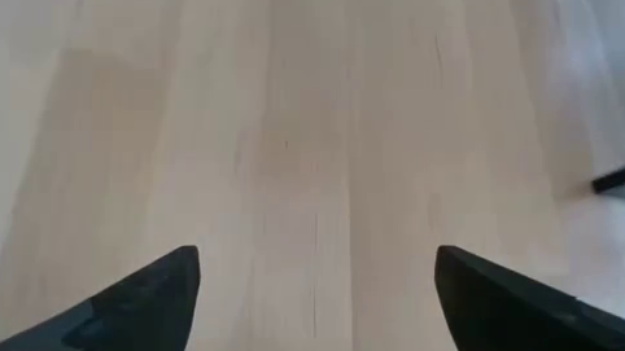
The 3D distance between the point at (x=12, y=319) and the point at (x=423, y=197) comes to 190 millimetres.
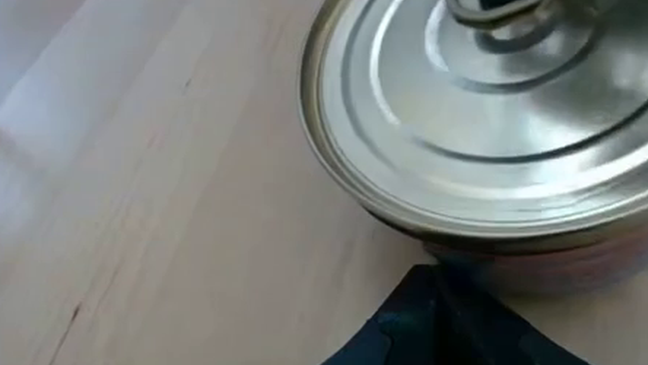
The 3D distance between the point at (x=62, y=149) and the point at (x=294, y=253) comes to 93 millimetres.
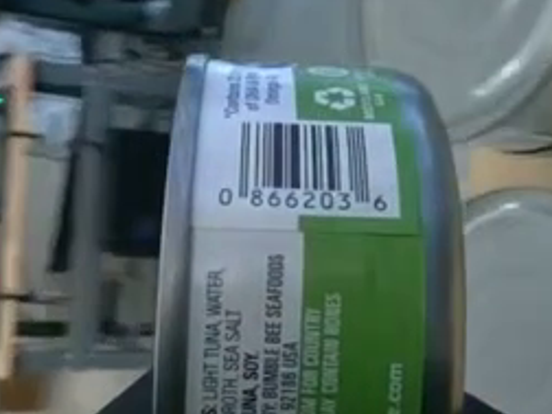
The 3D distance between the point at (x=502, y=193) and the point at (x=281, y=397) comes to 131 millimetres.
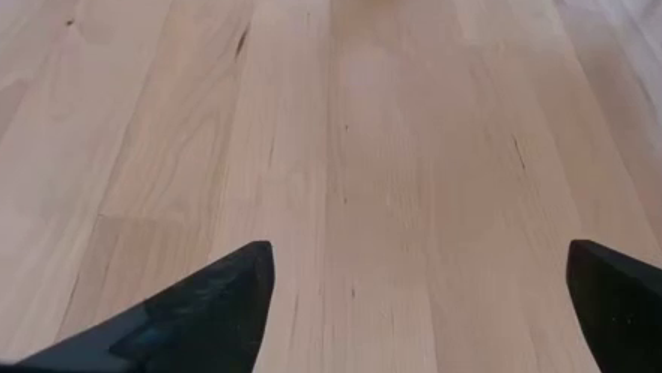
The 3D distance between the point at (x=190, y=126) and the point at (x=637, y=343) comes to 208 millimetres.
